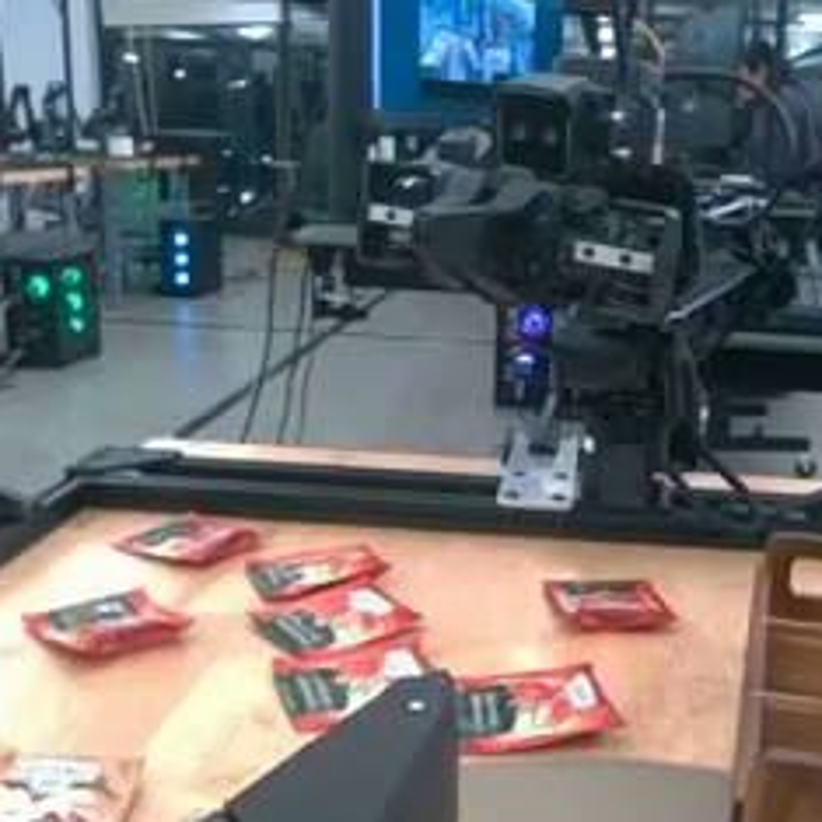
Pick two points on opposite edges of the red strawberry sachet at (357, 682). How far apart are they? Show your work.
Real size: about 7.4 cm
Opposite edges: (281, 698), (428, 668)
Size in pixels = sqrt((428 - 281)^2 + (698 - 668)^2) = 150 px
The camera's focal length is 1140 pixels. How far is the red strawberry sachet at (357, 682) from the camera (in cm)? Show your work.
Depth = focal length * real size / size in pixels = 1140 * 7.4 / 150 = 56.2 cm
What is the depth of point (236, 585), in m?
0.651
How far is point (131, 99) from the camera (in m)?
4.892
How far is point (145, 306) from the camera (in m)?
5.306
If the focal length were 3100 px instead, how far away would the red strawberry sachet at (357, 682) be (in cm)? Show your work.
Depth = focal length * real size / size in pixels = 3100 * 7.4 / 150 = 152.9 cm
